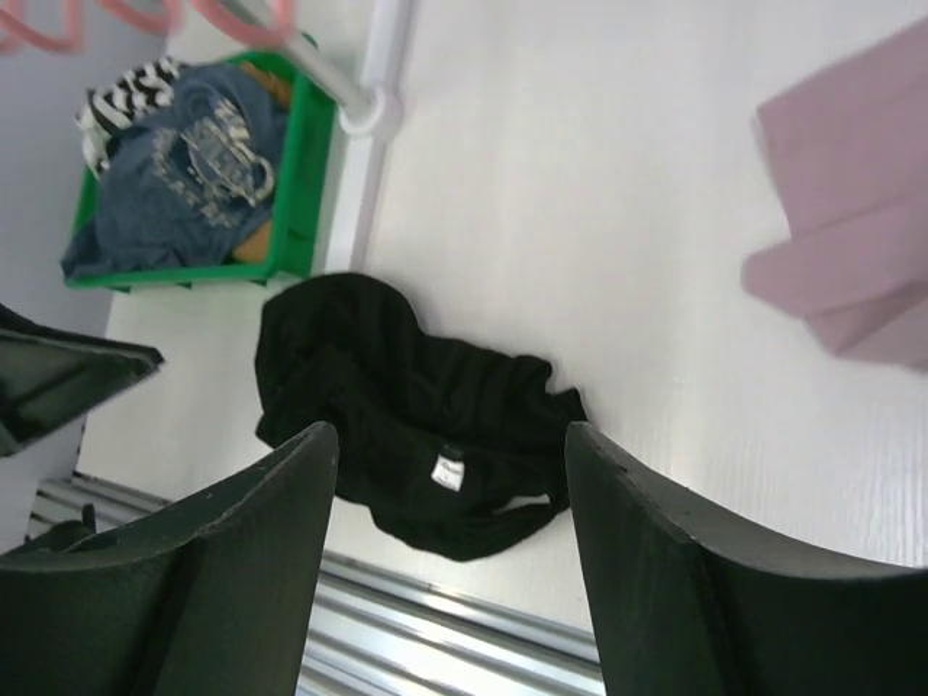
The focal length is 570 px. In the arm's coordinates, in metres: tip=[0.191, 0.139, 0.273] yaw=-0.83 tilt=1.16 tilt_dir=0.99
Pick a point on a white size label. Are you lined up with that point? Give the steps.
White size label: pixel (450, 471)
Going straight down, the gripper lands at: (653, 462)
Error right in the picture ≈ -0.120 m
Error up in the picture ≈ -0.007 m
Picture right, in the arm's axes = (cos(yaw), sin(yaw)) = (cos(-0.83), sin(-0.83)) = (0.675, -0.738)
Picture up, in the arm's axes = (-sin(yaw), cos(yaw)) = (0.738, 0.675)
Move = error right * picture right + error up * picture up = -0.120 * (0.675, -0.738) + (-0.007) * (0.738, 0.675) = (-0.086, 0.084) m
Target = tip + move = (0.191, 0.139) + (-0.086, 0.084) = (0.105, 0.223) m
Distance to move = sqrt((-0.086)^2 + 0.084^2) = 0.120 m
Lined up (within 0.02 m)? 0.120 >= 0.02, so no
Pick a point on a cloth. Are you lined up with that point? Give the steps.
Cloth: pixel (453, 427)
Going straight down, the gripper lands at: (653, 462)
Error right in the picture ≈ -0.124 m
Error up in the picture ≈ 0.024 m
Picture right, in the arm's axes = (cos(yaw), sin(yaw)) = (cos(-0.83), sin(-0.83)) = (0.675, -0.738)
Picture up, in the arm's axes = (-sin(yaw), cos(yaw)) = (0.738, 0.675)
Move = error right * picture right + error up * picture up = -0.124 * (0.675, -0.738) + 0.024 * (0.738, 0.675) = (-0.066, 0.108) m
Target = tip + move = (0.191, 0.139) + (-0.066, 0.108) = (0.125, 0.247) m
Distance to move = sqrt((-0.066)^2 + 0.108^2) = 0.127 m
Lined up (within 0.02 m)? 0.127 >= 0.02, so no
